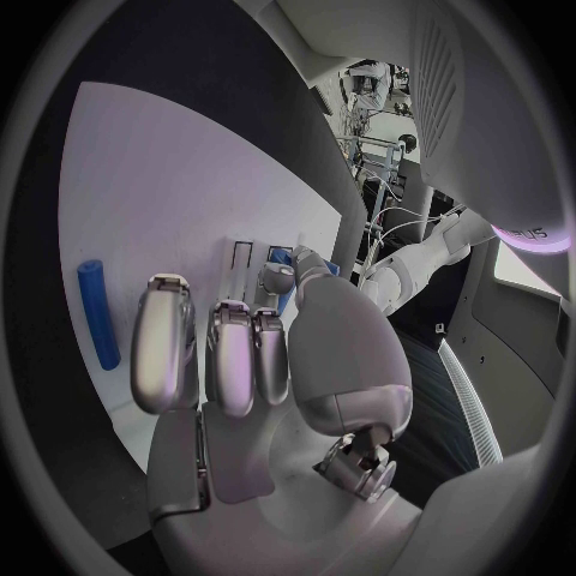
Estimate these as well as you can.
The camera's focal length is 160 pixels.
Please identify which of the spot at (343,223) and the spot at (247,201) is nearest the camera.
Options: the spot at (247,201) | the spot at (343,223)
the spot at (247,201)
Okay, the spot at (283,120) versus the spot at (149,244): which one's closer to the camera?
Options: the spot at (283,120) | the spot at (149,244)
the spot at (149,244)
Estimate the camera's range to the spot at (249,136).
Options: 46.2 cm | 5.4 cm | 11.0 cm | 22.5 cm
11.0 cm
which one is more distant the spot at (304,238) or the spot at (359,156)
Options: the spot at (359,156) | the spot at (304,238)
the spot at (359,156)
